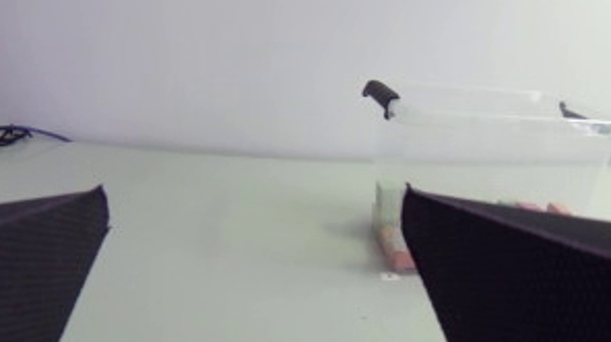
Query: Tell me how far into the scene the spot at column 137, row 328 sits, measured from the camera. No need to be exact.
Result: 355 mm.
Query: what is distance of the spot at column 279, row 7 to the camera
No need to be exact.
Result: 740 mm.
Query: How much distance separates the camera from the spot at column 11, row 33? No need to be exact.
Result: 700 mm.
Query: I'd like the distance from the camera to the spot at column 56, row 5. No need to be exact.
Result: 694 mm.
Query: what depth is the spot at column 500, row 293 at
No need to be exact.
Result: 75 mm.
